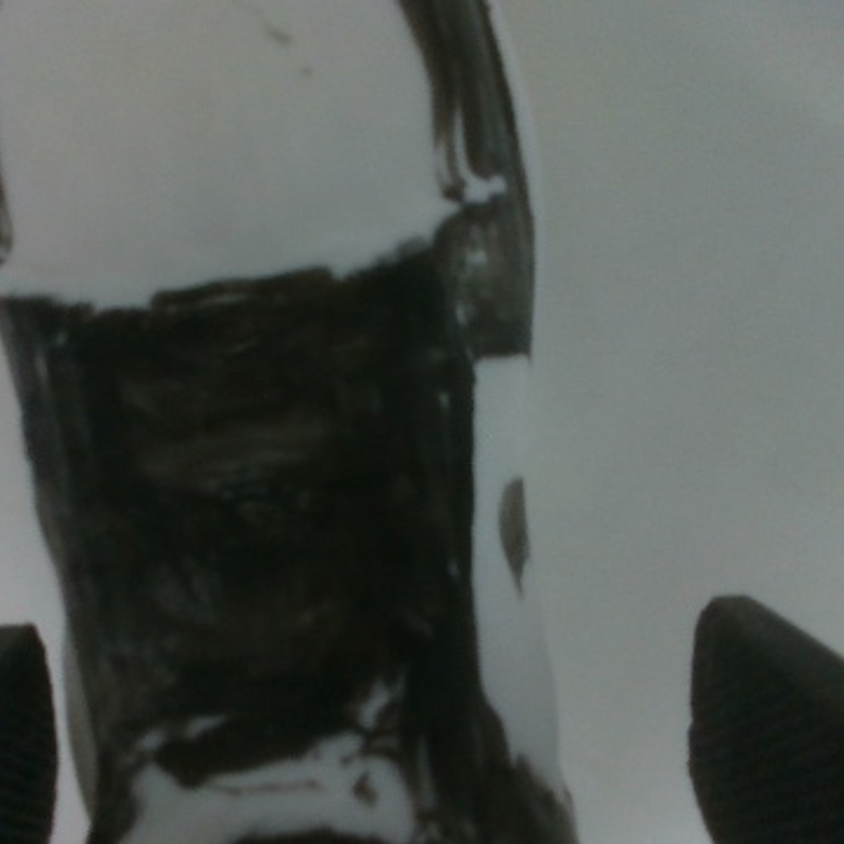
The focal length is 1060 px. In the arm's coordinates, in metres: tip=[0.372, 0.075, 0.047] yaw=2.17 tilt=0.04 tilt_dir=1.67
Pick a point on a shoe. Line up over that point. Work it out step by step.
Shoe: at (275, 446)
Where the gripper would land: (367, 587)
Gap right in the image ≈ -0.009 m
Gap up in the image ≈ 0.041 m
Image right, in the arm's axes = (cos(yaw), sin(yaw)) = (cos(2.17), sin(2.17)) = (-0.564, 0.826)
Image up, in the arm's axes = (-sin(yaw), cos(yaw)) = (-0.826, -0.564)
Move = gap right × image right + gap up × image up = -0.009 × (-0.564, 0.826) + 0.041 × (-0.826, -0.564) = (-0.029, -0.031) m
New position = tip + move = (0.372, 0.075) + (-0.029, -0.031) = (0.343, 0.044) m
Distance to move = √((-0.029)² + (-0.031)²) = 0.042 m
Lined up before moving (within 0.02 m)? 0.042 ≥ 0.02, so no
